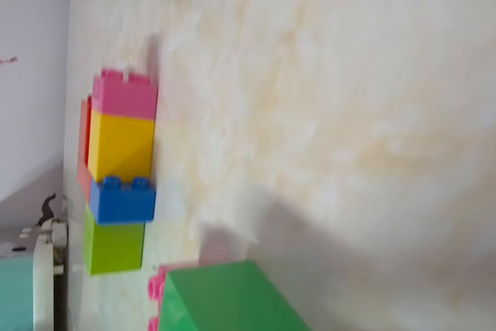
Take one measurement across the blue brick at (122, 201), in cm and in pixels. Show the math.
Actual size ≈ 2.3 cm
Edge pixels: (122, 182), (122, 223)
Size in the image = 223 − 182 = 41 px
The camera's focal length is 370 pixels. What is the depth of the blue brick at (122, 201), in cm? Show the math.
Distance = focal length × actual size / size in the image = 370 × 2.3 / 41 = 20.8 cm
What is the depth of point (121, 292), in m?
0.282
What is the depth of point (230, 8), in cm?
14.7
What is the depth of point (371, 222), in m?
0.087
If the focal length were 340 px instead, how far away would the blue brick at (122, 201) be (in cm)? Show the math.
Distance = focal length × actual size / size in the image = 340 × 2.3 / 41 = 19.1 cm
